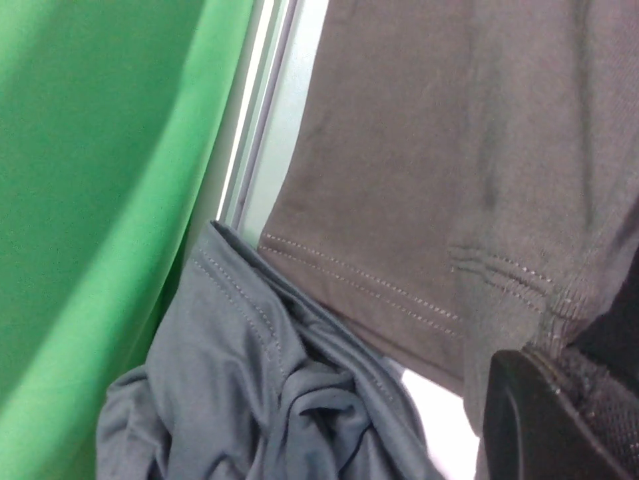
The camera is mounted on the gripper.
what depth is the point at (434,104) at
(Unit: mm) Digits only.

233

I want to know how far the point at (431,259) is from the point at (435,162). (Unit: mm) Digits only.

38

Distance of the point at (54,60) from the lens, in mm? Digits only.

214

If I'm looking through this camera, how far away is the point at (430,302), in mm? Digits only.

241

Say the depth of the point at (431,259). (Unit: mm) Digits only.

240

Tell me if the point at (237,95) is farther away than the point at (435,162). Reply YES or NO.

YES

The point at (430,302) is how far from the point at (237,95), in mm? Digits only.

133

